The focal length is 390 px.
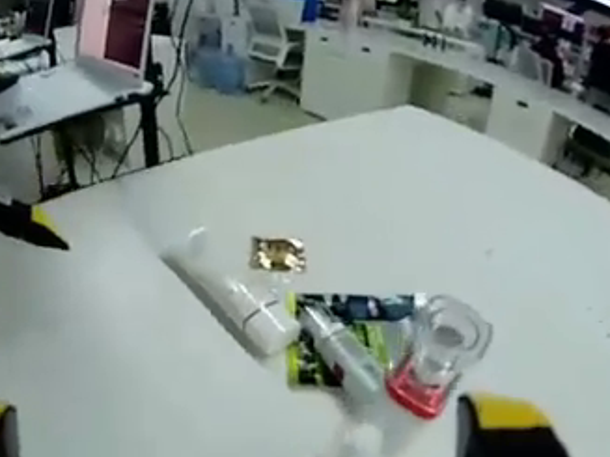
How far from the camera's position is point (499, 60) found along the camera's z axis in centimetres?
470.4

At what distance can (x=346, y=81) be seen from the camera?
8.967ft

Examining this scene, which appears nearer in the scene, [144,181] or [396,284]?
[396,284]

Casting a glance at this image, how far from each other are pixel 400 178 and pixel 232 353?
470mm

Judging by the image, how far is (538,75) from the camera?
2672 millimetres

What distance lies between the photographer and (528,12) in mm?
4180

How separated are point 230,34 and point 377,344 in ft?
12.148

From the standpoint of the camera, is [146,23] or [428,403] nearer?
[428,403]

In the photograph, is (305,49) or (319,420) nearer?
(319,420)

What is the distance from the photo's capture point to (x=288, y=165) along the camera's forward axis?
26.62 inches

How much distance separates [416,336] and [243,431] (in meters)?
0.175

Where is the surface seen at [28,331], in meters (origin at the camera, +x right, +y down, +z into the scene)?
(-0.269, 0.104, 0.307)

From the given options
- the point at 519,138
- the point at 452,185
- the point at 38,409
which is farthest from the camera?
the point at 519,138

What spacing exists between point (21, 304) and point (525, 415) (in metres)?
0.438

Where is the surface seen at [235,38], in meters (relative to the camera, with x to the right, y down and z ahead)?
(-0.597, -1.810, 3.358)

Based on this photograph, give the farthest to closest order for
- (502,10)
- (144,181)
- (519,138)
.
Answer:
(502,10) > (519,138) > (144,181)

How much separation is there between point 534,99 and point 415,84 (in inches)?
44.33

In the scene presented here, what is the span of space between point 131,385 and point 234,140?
241.0 cm

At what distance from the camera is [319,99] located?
298.1 centimetres

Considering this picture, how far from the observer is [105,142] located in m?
2.086

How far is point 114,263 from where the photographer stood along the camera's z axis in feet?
1.353

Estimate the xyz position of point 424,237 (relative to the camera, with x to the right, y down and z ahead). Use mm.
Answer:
(171, 13, 539)

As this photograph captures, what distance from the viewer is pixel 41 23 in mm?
1070
